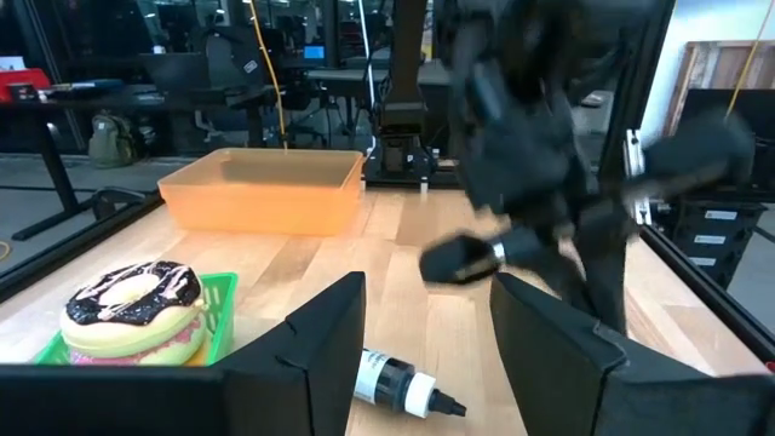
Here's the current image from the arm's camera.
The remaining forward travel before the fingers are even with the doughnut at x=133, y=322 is 106 millimetres.
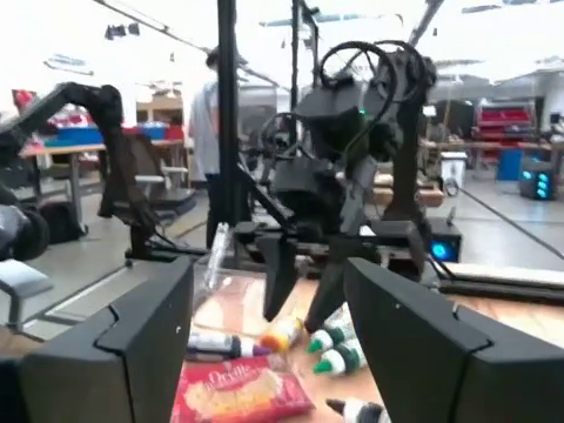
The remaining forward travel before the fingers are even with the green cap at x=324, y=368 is 276 millimetres.
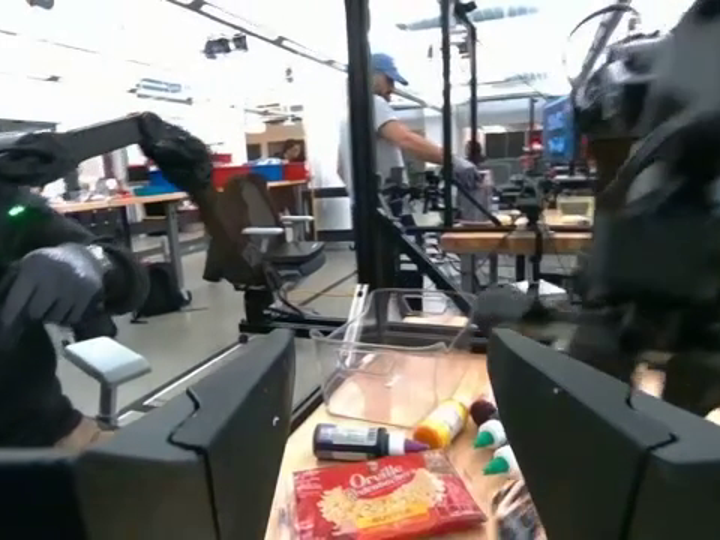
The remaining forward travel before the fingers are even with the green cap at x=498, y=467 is 272 millimetres.
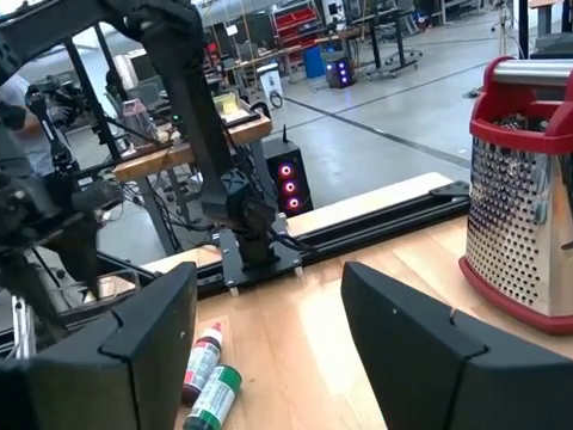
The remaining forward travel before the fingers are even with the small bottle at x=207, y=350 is 284 millimetres.
